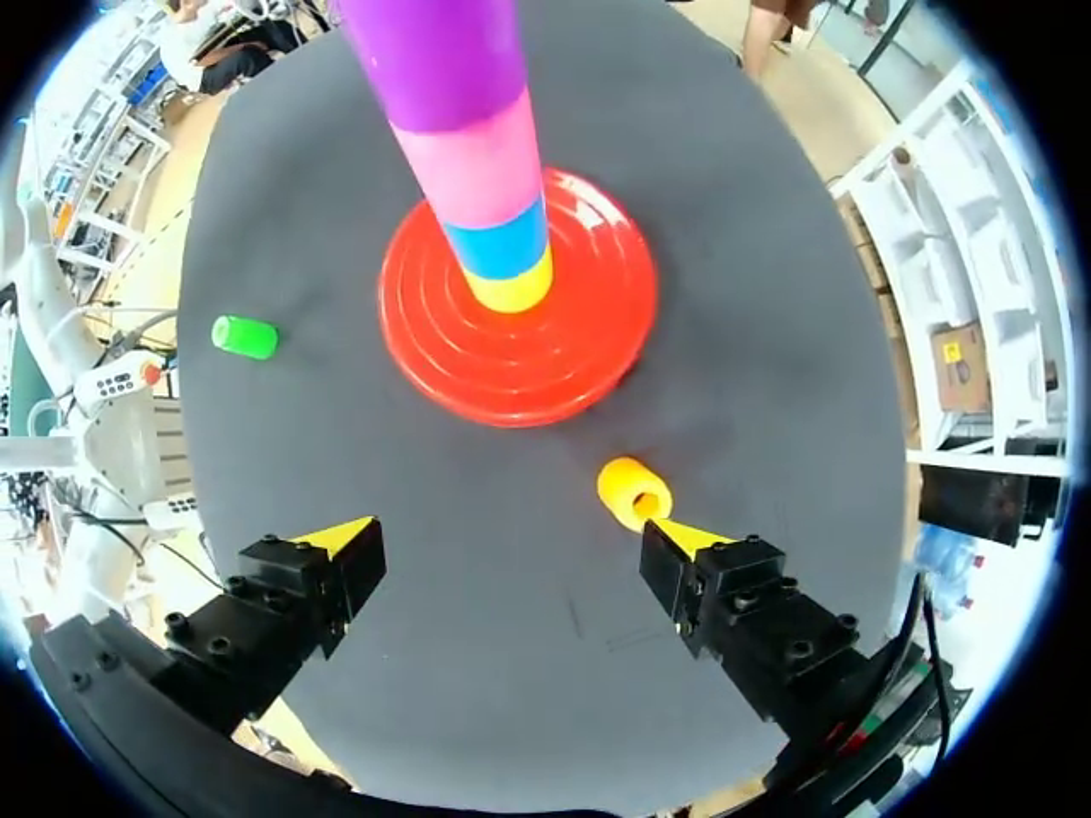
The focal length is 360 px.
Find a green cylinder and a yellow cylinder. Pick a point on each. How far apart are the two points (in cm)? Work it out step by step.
Green cylinder: pixel (241, 336), depth ≈ 19.6 cm
Yellow cylinder: pixel (634, 493), depth ≈ 15.9 cm
Gap in the image plane ≈ 26.8 cm
Depth gap = 19.6 - 15.9 = 3.7 cm
Distance = sqrt(gap in the image plane^2 + depth gap^2) = sqrt(26.8^2 + 3.7^2) = 27.1 cm
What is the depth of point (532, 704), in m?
0.202
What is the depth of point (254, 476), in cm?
23.2
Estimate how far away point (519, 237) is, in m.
0.123
